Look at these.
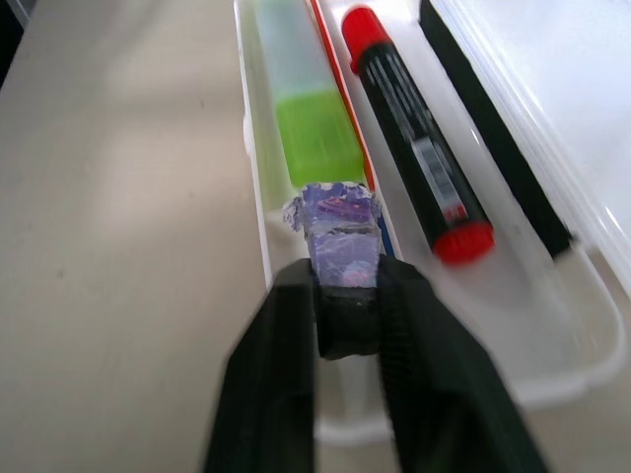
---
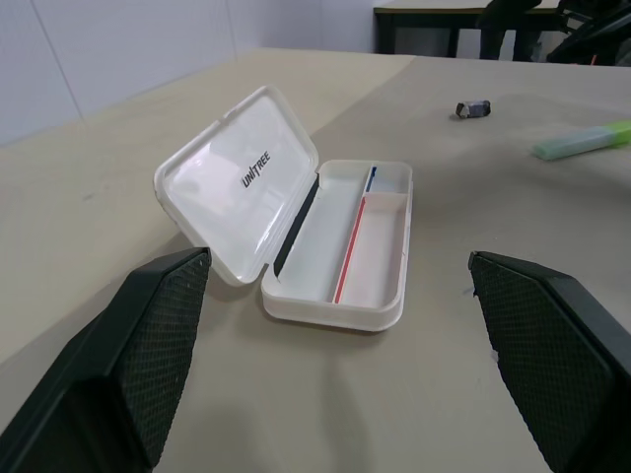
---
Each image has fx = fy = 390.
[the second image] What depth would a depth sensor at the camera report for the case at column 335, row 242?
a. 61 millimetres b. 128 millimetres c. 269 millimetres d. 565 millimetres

c.

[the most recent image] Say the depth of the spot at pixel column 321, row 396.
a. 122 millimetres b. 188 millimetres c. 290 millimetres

b.

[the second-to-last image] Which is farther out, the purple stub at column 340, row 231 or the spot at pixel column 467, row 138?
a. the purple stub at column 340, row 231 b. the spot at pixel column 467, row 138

b.

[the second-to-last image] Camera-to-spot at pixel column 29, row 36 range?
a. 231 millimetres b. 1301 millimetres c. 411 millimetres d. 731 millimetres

a.

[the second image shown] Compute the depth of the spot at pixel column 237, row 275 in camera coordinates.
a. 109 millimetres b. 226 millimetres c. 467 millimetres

b.

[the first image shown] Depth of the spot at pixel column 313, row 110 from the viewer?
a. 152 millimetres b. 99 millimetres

a.

